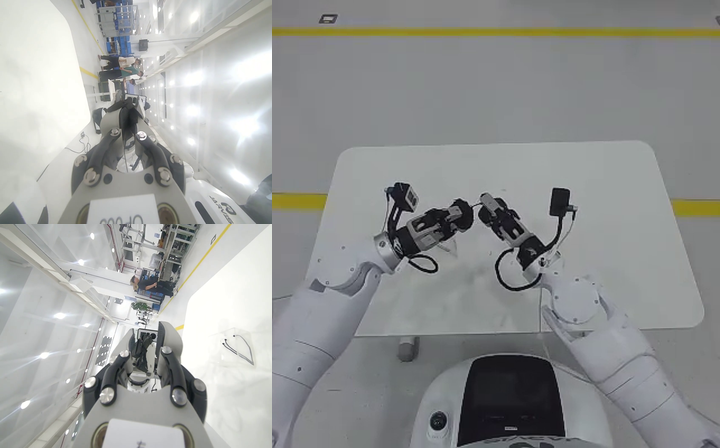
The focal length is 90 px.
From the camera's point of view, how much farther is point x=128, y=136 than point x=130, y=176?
approx. 0.06 m
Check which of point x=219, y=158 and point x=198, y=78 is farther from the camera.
point x=198, y=78
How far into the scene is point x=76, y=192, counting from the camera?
approx. 0.05 m
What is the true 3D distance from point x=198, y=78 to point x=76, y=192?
approx. 5.40 m
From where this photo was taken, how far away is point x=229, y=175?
approx. 3.25 m
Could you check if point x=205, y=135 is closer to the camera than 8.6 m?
yes
